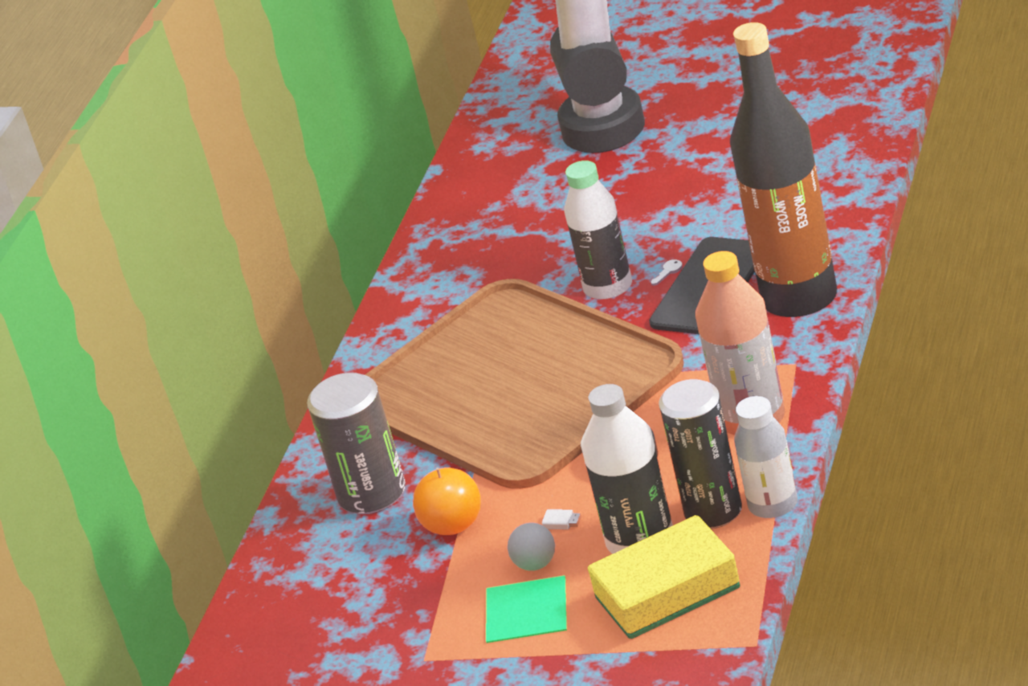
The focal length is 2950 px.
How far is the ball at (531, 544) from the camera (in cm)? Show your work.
Physical size ≈ 4.3 cm
Edge pixels: (531, 522), (531, 570)
Apparent size = 570 − 522 = 48 px
Depth = focal length × physical size / apparent size = 2950 × 4.3 / 48 = 264.3 cm
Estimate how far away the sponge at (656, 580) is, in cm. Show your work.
Physical size ≈ 11.8 cm
Edge pixels: (602, 606), (726, 548)
Apparent size = √((726 − 602)² + (606 − 548)²) = 137 px
Depth = focal length × physical size / apparent size = 2950 × 11.8 / 137 = 254.1 cm
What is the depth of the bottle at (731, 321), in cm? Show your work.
Physical size ≈ 14.0 cm
Edge pixels: (717, 252), (748, 396)
Apparent size = √((748 − 717)² + (396 − 252)²) = 147 px
Depth = focal length × physical size / apparent size = 2950 × 14.0 / 147 = 281.0 cm
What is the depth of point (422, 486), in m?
2.678
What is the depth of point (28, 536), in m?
2.691
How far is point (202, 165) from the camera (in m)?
3.043
